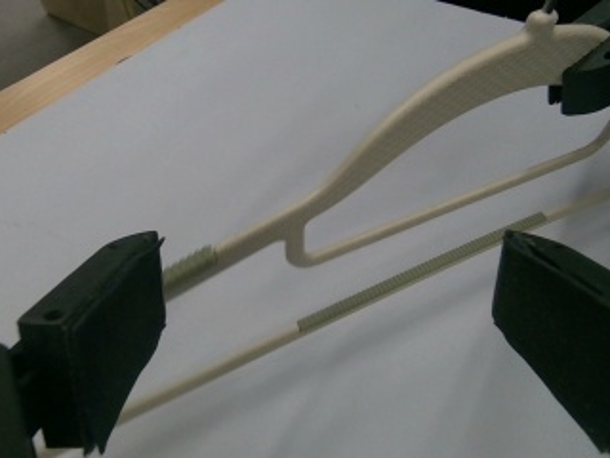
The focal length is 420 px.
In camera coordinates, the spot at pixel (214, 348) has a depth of 22 cm.
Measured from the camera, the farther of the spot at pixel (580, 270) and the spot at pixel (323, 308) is the spot at pixel (323, 308).
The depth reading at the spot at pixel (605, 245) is 25 cm.
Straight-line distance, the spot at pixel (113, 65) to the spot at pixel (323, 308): 35 cm.
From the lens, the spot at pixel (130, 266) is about 8 cm away.
